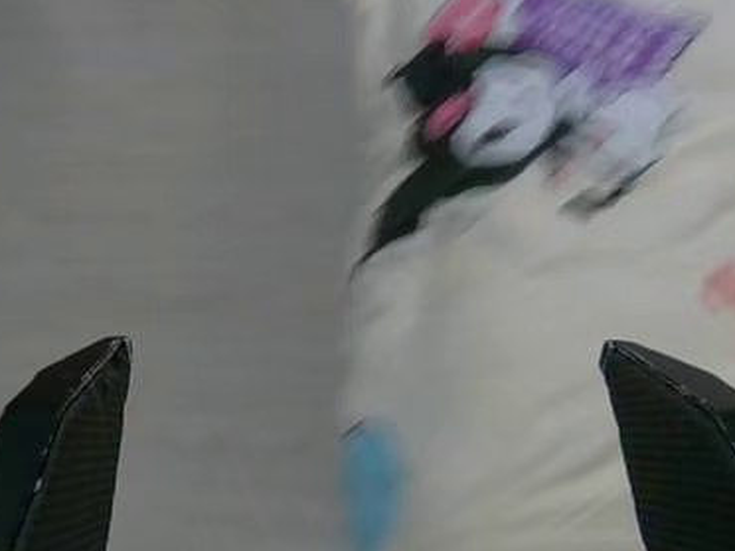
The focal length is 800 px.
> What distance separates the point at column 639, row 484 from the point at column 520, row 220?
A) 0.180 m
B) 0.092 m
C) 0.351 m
C)
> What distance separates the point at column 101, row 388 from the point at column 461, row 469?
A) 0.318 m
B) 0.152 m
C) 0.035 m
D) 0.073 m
A)
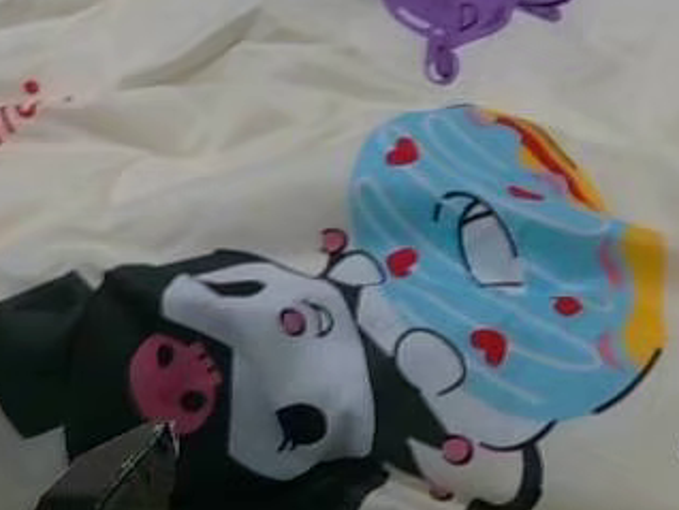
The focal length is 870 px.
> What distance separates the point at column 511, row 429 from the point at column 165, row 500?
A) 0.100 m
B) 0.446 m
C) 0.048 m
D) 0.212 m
D)
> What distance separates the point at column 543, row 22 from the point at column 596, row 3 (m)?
0.027 m
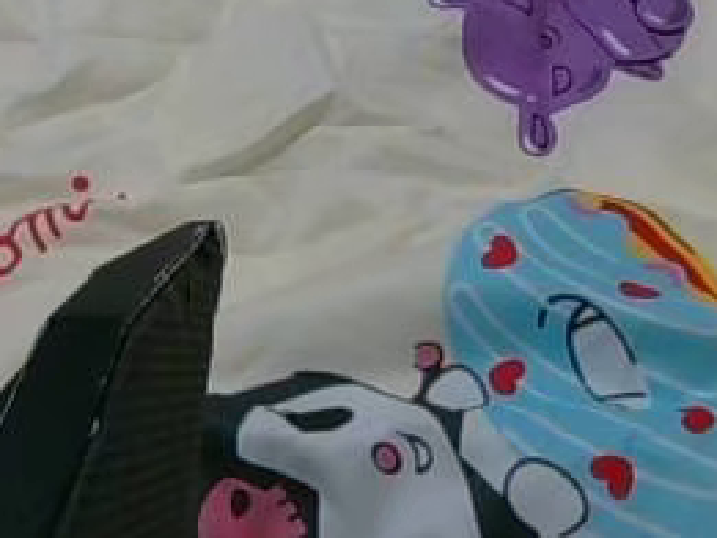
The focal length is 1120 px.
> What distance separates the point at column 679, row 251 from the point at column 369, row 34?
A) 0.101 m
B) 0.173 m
B)
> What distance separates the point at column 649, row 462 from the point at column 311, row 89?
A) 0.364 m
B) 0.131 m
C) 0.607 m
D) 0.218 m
D)
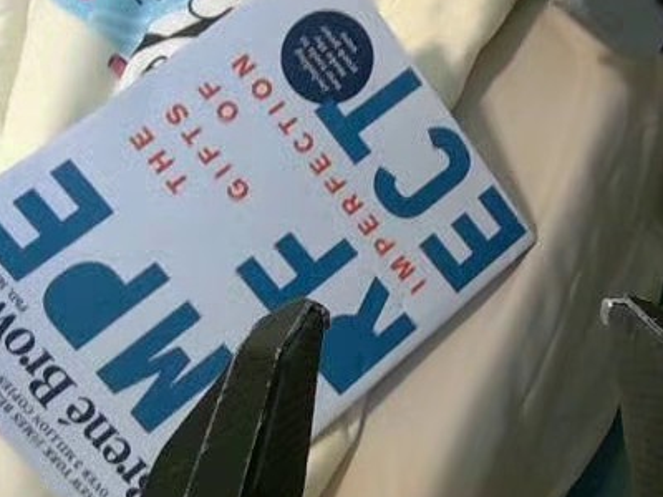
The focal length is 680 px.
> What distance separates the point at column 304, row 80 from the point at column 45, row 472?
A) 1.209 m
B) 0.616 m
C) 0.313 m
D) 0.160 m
D)
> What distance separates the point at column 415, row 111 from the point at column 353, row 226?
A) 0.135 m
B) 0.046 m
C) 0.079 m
B)
